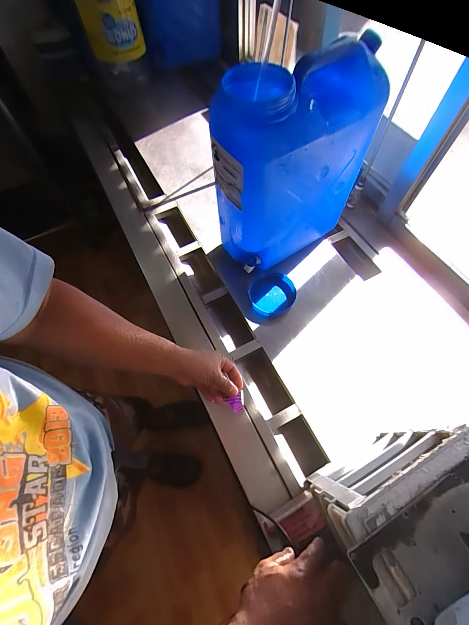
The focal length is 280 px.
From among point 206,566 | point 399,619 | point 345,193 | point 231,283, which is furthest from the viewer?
point 206,566

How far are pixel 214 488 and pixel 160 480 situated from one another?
0.714ft

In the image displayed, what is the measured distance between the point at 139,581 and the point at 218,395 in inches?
40.77

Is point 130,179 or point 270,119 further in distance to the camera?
point 130,179

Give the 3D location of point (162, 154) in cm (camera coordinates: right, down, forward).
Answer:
(-27.2, -59.4, 106.1)

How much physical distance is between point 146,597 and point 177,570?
126 millimetres

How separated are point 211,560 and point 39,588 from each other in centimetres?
108.7

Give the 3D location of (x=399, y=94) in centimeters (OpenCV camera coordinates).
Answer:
(38.0, -50.4, 65.2)

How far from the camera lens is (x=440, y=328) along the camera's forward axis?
75.1cm

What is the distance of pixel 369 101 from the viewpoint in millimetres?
543

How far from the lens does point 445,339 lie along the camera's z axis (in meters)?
0.74

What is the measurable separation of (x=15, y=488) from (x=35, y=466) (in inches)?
0.89

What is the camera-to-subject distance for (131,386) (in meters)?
1.17

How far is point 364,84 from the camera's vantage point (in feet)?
1.75

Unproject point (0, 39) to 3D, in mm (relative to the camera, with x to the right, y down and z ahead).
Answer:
(-1018, -1186, 1228)

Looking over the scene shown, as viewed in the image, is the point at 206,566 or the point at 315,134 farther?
the point at 206,566

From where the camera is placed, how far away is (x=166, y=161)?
1015 mm

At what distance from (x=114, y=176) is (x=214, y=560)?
146.9cm

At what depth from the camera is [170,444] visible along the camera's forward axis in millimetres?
1183

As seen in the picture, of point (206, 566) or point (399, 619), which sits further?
point (206, 566)

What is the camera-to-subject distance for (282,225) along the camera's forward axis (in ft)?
2.09

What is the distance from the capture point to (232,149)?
1.557 feet

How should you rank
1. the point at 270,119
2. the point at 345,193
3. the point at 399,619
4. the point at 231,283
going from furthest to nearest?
the point at 231,283, the point at 345,193, the point at 270,119, the point at 399,619
